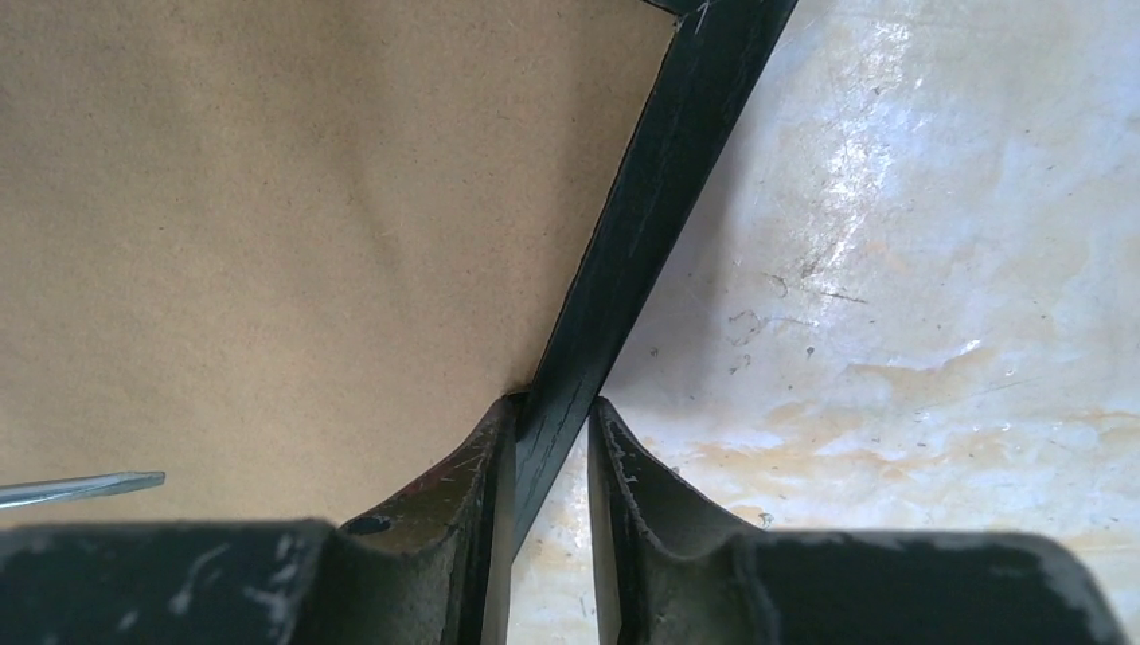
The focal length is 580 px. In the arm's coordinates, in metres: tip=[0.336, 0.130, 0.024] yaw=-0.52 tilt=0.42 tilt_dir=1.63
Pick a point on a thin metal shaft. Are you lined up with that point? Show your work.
Thin metal shaft: at (120, 483)
Where the gripper would land: (556, 403)
Error right in the picture ≈ -0.173 m
Error up in the picture ≈ -0.072 m
Picture right, in the arm's axes = (cos(yaw), sin(yaw)) = (cos(-0.52), sin(-0.52)) = (0.868, -0.497)
Picture up, in the arm's axes = (-sin(yaw), cos(yaw)) = (0.497, 0.868)
Move = error right × picture right + error up × picture up = -0.173 × (0.868, -0.497) + (-0.072) × (0.497, 0.868) = (-0.186, 0.023) m
Goal = tip + move = (0.336, 0.130) + (-0.186, 0.023) = (0.150, 0.153) m
Distance to move = √((-0.186)² + 0.023²) = 0.187 m
Lined up (within 0.02 m)? 0.187 ≥ 0.02, so no
